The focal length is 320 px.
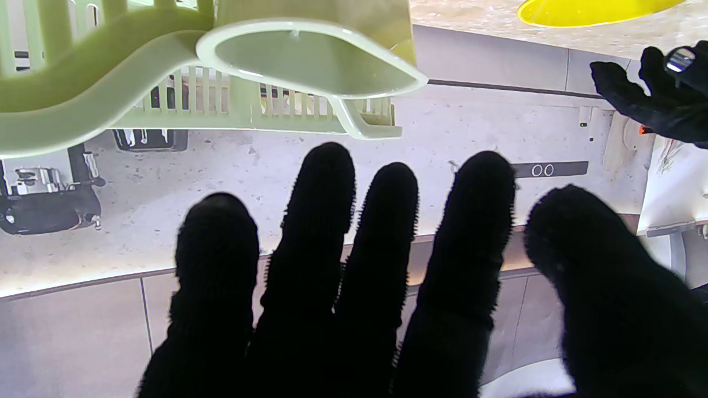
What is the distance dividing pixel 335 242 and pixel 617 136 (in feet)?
3.731

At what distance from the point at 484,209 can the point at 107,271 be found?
576mm

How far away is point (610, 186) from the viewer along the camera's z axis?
0.950 meters

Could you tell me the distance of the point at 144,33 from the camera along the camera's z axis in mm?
124

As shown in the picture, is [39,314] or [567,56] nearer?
[39,314]

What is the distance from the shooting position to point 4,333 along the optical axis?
429mm

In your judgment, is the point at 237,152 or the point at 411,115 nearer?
the point at 237,152

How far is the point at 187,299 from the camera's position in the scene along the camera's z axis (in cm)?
6.6

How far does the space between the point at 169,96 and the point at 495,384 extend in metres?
1.082

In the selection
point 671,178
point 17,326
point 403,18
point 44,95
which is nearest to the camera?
point 44,95

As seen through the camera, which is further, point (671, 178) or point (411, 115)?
point (671, 178)

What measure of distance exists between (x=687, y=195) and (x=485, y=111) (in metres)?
2.166

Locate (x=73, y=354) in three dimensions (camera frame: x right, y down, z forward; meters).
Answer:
(-0.443, 0.246, 0.481)

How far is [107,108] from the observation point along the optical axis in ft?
0.360

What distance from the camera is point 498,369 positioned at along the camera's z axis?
3.060 ft

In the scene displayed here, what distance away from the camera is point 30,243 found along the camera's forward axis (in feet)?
1.358

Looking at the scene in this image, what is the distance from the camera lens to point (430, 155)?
2.201ft

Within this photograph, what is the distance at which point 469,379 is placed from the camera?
81mm

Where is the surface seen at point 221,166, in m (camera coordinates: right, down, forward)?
(-0.213, -0.053, 0.506)

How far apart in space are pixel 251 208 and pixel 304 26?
47.1cm

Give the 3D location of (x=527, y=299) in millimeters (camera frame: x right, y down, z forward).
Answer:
(491, 285, 909)

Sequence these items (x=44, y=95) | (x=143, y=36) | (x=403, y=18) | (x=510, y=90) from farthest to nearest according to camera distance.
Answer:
(x=510, y=90)
(x=403, y=18)
(x=143, y=36)
(x=44, y=95)

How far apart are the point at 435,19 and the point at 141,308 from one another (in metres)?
0.687
